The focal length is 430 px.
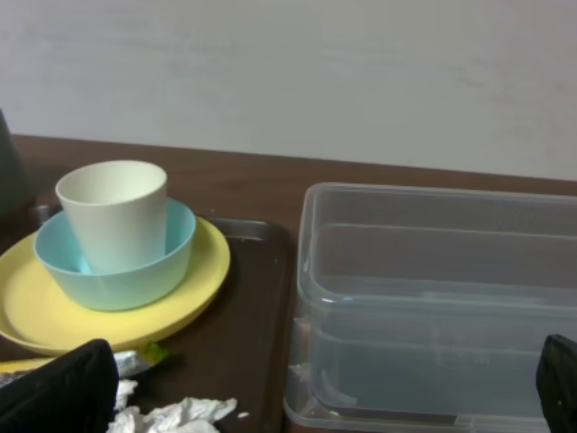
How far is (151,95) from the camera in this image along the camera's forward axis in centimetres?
59.2

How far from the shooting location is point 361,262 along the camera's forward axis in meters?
0.356

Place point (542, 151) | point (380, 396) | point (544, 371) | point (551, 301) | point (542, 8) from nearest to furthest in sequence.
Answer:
point (544, 371) < point (380, 396) < point (551, 301) < point (542, 8) < point (542, 151)

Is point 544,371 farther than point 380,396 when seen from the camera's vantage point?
No

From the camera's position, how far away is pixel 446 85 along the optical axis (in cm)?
52.7

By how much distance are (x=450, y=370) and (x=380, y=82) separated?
399 millimetres

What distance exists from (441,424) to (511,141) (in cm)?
42.8

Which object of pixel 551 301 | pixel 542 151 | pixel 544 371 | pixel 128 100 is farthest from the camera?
pixel 128 100

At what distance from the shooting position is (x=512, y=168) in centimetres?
56.9

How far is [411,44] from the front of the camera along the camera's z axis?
20.07 inches

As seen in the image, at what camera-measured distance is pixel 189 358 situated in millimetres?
297

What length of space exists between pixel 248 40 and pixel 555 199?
39.6 cm

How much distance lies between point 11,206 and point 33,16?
26.3cm

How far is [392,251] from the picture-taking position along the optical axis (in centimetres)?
34.7

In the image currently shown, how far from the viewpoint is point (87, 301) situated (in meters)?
0.325

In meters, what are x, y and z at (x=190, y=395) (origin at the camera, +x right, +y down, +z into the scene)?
(-0.061, 0.113, 0.273)

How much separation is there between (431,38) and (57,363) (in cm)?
53.1

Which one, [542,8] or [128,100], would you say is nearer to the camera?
[542,8]

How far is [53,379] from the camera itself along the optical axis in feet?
0.254

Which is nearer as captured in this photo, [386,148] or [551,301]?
[551,301]

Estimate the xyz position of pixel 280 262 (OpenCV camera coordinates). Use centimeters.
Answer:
(-0.6, 4.2, 39.4)

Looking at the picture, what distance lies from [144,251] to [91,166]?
3.13 inches

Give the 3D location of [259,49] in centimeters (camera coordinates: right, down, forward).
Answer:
(-3.5, -20.9, 54.1)
